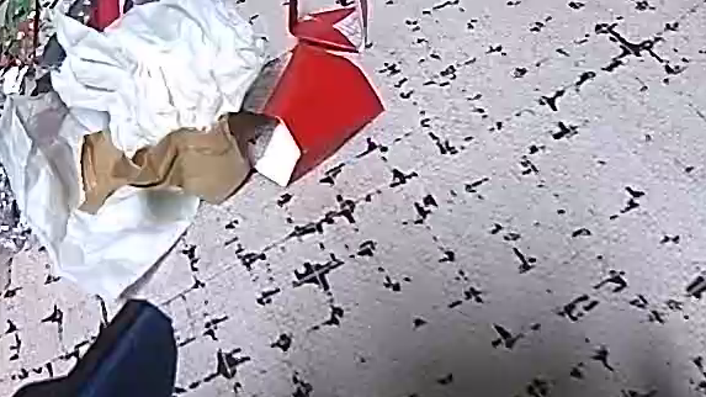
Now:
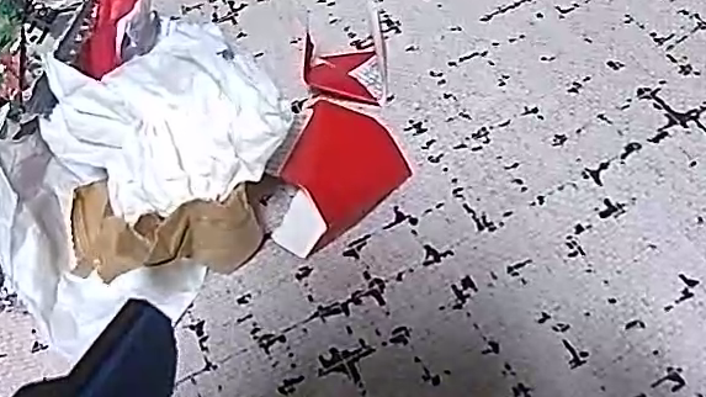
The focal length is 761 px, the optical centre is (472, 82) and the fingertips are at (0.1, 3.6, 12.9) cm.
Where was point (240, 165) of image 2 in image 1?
[222, 99]
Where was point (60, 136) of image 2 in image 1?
[69, 85]
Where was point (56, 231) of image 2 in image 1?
[67, 175]
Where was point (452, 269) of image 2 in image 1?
[416, 189]
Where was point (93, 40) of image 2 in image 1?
[99, 2]
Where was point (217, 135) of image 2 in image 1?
[201, 73]
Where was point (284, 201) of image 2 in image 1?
[266, 136]
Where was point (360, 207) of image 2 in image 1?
[336, 139]
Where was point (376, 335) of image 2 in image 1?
[345, 250]
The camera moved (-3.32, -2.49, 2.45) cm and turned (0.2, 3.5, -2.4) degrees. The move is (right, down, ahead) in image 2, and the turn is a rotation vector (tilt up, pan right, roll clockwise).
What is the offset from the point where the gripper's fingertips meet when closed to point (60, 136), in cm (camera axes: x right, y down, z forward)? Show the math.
Same point in image 1: (69, 85)
Lens distortion: too large to triangulate
Estimated depth ≈ 24.9 cm
Right of the camera ≈ -15.1 cm
Down from the camera ≈ 2.0 cm
From the fingertips = (right, down, depth) - fingertips = (-15.1, 2.0, 24.9) - (0.1, 3.6, 12.9) = (-15.2, -1.6, 12.0) cm
If I closed now, would that point be between the fingertips? no
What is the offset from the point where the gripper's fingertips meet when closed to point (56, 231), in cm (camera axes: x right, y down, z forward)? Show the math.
Same point in image 1: (67, 175)
Lens distortion: too large to triangulate
Estimated depth ≈ 26.5 cm
Right of the camera ≈ -16.5 cm
Down from the camera ≈ 5.9 cm
From the fingertips = (right, down, depth) - fingertips = (-16.5, 5.9, 26.5) - (0.1, 3.6, 12.9) = (-16.6, 2.3, 13.6) cm
If I closed now, would that point be between the fingertips? no
